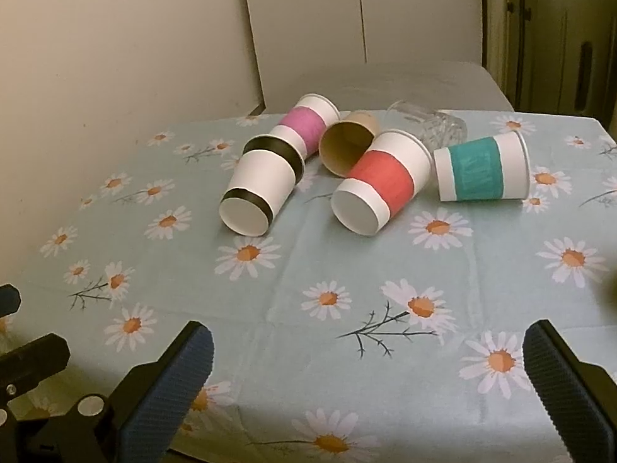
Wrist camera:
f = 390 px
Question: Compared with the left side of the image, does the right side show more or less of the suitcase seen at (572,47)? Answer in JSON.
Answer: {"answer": "more"}

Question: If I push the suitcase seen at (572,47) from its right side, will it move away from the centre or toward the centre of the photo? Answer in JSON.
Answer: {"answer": "toward the centre"}

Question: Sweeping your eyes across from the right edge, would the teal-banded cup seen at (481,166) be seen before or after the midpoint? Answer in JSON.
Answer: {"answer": "before"}

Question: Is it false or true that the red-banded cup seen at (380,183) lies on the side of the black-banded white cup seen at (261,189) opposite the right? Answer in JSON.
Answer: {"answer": "false"}

